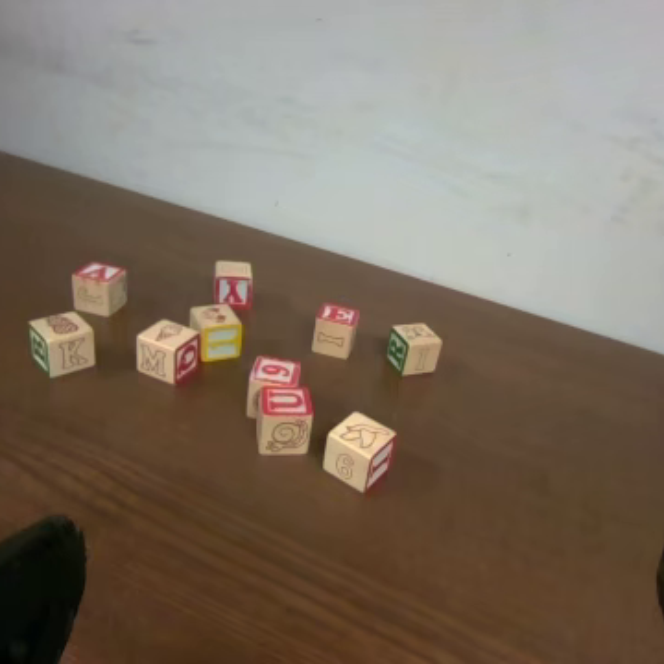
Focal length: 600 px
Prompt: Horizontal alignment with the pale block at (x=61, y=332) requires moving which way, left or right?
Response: Left, no doubt.

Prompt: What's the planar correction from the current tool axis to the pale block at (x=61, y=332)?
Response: Move the gripper 20.3 centimeters to the left and 9.2 centimeters down.

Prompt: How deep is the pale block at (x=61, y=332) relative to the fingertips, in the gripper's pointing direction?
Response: About 28.0 centimeters along the axis.

